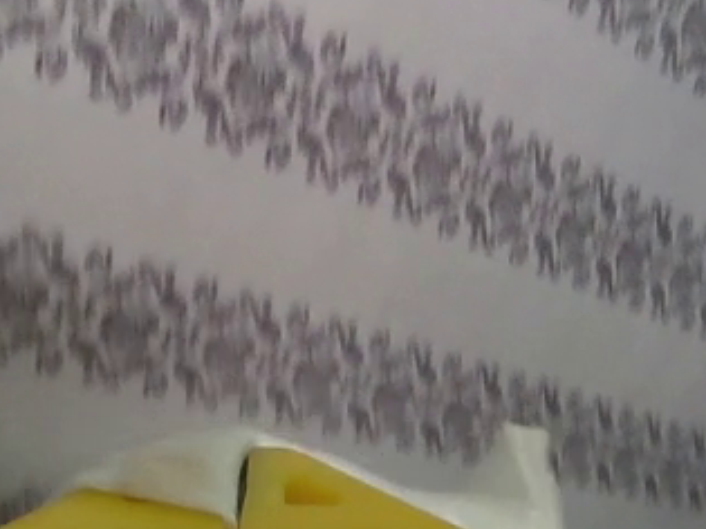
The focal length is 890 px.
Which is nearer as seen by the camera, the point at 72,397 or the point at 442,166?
the point at 72,397

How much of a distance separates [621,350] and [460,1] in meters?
0.297

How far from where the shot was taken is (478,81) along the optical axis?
18.04 inches

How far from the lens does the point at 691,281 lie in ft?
2.056

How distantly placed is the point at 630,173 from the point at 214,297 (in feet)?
0.876

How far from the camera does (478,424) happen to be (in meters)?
0.589

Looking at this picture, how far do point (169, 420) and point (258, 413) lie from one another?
0.053 meters

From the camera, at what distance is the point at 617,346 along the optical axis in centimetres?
62.1

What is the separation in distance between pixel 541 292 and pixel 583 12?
172mm

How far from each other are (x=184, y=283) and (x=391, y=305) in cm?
12.8

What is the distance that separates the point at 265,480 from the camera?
85 millimetres

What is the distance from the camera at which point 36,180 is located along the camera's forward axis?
0.363 metres

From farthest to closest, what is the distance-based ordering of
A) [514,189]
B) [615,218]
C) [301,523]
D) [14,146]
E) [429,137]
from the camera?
[615,218] > [514,189] > [429,137] > [14,146] > [301,523]

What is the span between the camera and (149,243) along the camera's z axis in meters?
0.406

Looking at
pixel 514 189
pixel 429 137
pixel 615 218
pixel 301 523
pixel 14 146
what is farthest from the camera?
pixel 615 218

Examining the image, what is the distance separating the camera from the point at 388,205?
467 mm

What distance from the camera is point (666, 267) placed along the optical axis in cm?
60.7

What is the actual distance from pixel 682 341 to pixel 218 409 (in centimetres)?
34.8

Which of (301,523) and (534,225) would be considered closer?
(301,523)

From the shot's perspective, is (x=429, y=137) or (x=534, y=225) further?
(x=534, y=225)

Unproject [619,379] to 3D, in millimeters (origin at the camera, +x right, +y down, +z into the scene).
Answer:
(178, 76, 640)

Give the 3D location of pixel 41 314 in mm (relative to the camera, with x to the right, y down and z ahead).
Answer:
(-143, 24, 395)

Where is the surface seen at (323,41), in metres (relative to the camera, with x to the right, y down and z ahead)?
(-0.013, -0.103, 0.402)
